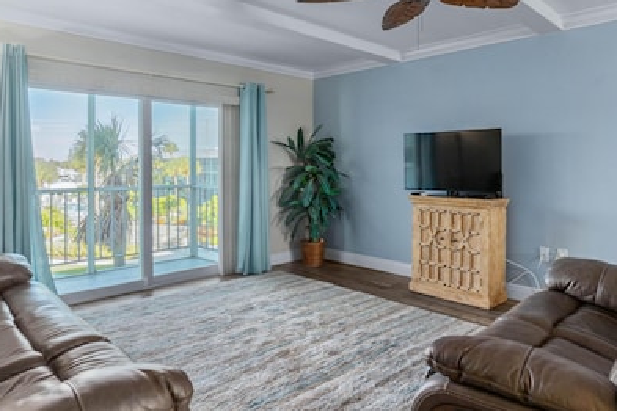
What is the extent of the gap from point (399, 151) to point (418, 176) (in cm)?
59

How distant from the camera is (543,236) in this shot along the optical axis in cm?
388

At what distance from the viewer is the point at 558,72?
3674 millimetres

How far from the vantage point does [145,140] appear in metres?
4.26

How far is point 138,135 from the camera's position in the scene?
14.0 ft

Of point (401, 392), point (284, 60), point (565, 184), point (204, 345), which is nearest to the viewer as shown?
point (401, 392)

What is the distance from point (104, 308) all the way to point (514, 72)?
13.8 feet

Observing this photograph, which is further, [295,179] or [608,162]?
[295,179]

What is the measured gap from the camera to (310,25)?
3648 mm

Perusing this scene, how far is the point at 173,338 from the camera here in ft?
10.2

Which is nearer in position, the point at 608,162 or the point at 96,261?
the point at 608,162

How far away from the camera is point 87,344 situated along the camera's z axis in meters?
1.82

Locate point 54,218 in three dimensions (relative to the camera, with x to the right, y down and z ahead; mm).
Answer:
(-2414, 116, 4108)

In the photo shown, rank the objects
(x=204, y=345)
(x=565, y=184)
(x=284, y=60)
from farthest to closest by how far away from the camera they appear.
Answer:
(x=284, y=60)
(x=565, y=184)
(x=204, y=345)

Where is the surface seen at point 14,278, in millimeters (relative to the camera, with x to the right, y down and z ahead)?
(-1686, 412, 2507)

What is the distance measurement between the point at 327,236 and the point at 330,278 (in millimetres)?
1070

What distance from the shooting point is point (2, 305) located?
7.46ft

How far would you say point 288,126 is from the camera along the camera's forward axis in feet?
17.7

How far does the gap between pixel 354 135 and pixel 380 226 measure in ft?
3.79

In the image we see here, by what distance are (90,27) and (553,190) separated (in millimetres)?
4306

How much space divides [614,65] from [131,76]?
4148 mm

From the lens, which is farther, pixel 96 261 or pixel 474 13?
pixel 96 261

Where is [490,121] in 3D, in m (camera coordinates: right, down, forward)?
(1.74, -0.81, 4.11)
